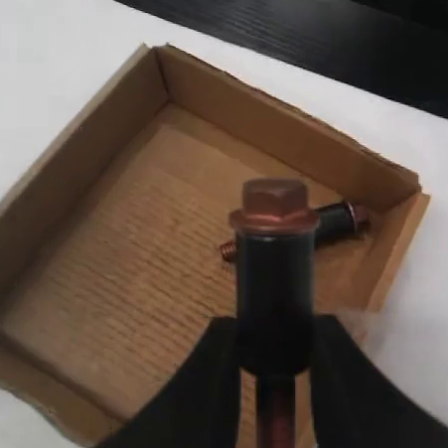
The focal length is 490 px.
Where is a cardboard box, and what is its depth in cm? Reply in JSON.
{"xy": [93, 278], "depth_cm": 23.3}
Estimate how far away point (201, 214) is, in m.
0.250
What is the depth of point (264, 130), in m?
0.248
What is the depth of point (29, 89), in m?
0.272
